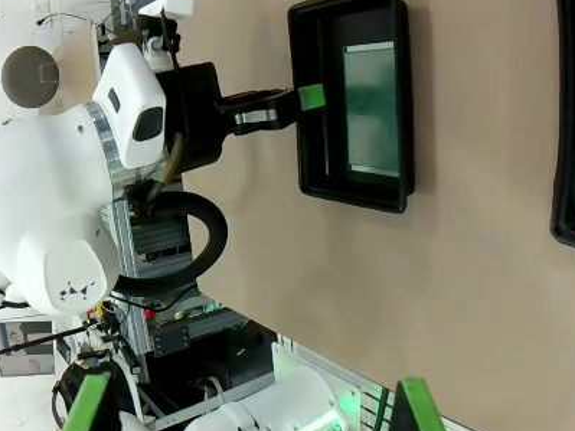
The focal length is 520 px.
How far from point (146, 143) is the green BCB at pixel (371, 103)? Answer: 20.9 cm.
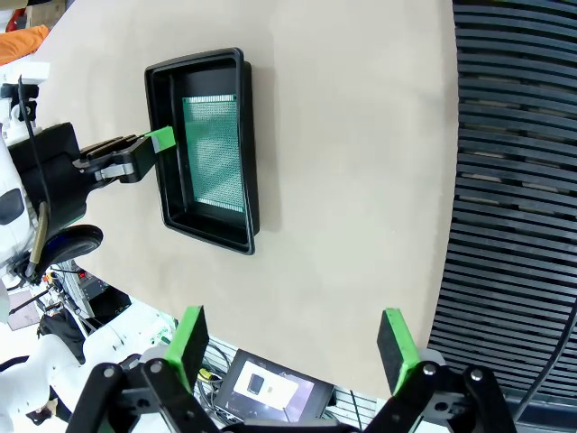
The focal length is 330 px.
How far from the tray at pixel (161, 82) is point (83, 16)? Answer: 28.6 cm.
